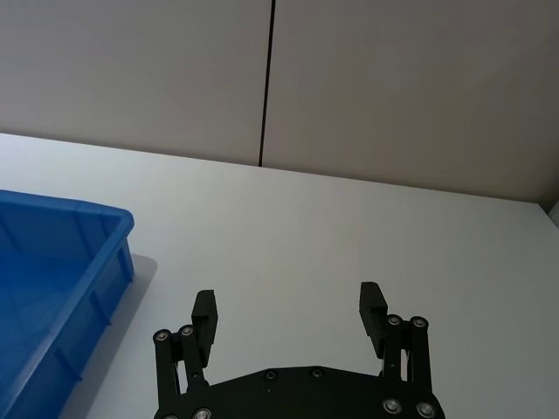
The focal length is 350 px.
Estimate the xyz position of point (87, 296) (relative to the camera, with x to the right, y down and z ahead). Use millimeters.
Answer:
(-133, 61, 240)

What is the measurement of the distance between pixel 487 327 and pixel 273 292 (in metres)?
0.214

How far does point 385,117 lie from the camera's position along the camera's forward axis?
450 millimetres

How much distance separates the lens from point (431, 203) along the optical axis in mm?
483

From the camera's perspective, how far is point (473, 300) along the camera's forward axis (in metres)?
0.361

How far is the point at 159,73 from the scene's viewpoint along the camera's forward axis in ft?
1.436

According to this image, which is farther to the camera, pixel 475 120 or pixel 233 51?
pixel 475 120

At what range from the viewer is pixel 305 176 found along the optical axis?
49.7cm

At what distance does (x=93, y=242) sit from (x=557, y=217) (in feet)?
1.914

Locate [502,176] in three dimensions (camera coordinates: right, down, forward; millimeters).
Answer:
(323, -48, 490)

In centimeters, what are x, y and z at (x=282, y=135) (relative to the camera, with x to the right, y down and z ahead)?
(0.7, -10.4, 48.2)

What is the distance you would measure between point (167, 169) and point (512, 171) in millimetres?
485

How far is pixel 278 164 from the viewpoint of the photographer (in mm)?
513

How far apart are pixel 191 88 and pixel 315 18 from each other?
0.580 feet

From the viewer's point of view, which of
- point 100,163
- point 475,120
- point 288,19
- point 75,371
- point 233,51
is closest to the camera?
point 75,371

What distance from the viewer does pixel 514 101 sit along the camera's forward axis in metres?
0.420

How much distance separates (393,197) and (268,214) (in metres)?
0.184

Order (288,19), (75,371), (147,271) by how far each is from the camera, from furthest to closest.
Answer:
(288,19) > (147,271) > (75,371)

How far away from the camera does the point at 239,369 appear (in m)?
0.278

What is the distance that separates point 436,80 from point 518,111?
0.379ft

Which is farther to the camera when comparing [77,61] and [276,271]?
[77,61]

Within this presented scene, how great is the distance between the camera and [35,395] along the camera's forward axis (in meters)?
0.205

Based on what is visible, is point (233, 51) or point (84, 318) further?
point (233, 51)
